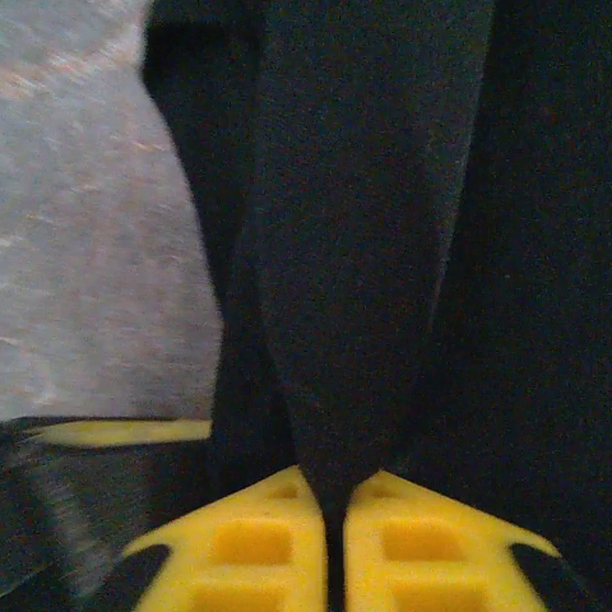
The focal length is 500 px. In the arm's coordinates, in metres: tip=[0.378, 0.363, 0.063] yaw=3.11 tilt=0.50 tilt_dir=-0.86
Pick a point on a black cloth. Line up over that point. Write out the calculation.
Black cloth: pixel (352, 255)
Spot straight below the gripper: (386, 429)
Error right in the picture: about 0.001 m
Error up in the picture: about 0.043 m
Picture right, in the arm's axes = (cos(yaw), sin(yaw)) = (cos(3.11), sin(3.11)) = (-1.000, 0.032)
Picture up, in the arm's axes = (-sin(yaw), cos(yaw)) = (-0.032, -1.000)
Move = error right * picture right + error up * picture up = 0.001 * (-1.000, 0.032) + 0.043 * (-0.032, -1.000) = (-0.002, -0.043) m
Goal = tip + move = (0.378, 0.363) + (-0.002, -0.043) = (0.376, 0.320) m
Distance to move = sqrt((-0.002)^2 + (-0.043)^2) = 0.043 m
Lined up before the move (within 0.02 m)? 0.043 >= 0.02, so no
